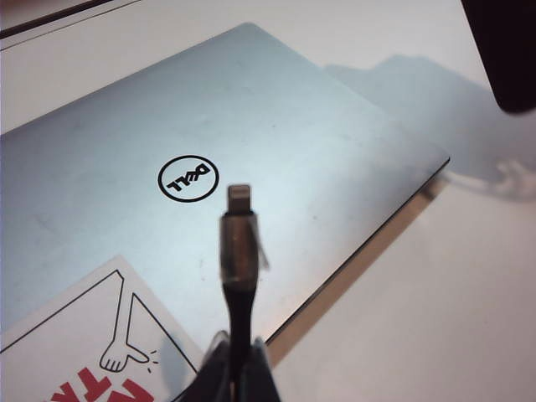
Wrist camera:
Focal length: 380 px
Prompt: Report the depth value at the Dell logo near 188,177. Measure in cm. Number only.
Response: 25.7

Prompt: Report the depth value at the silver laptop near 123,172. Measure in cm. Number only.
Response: 25.5

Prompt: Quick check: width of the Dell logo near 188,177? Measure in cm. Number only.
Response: 3.9

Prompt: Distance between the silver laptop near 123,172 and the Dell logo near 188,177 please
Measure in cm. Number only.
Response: 4.3

